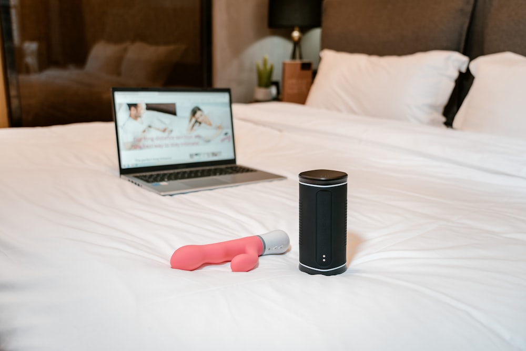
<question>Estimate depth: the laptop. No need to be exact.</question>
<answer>around 2.1 meters</answer>
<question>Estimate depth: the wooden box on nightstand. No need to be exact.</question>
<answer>around 3.5 meters</answer>
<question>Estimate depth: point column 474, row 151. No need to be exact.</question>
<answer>around 2.0 meters</answer>
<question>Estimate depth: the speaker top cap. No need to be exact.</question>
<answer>around 1.4 meters</answer>
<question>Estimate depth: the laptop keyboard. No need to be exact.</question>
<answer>around 2.0 meters</answer>
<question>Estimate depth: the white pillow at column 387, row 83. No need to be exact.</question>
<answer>around 2.7 meters</answer>
